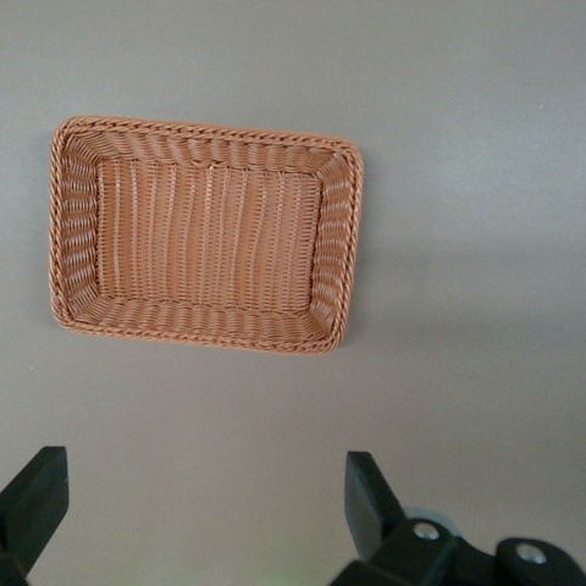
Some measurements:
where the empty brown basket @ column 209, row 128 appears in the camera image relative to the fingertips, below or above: Above.
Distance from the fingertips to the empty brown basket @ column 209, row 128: 424 millimeters.
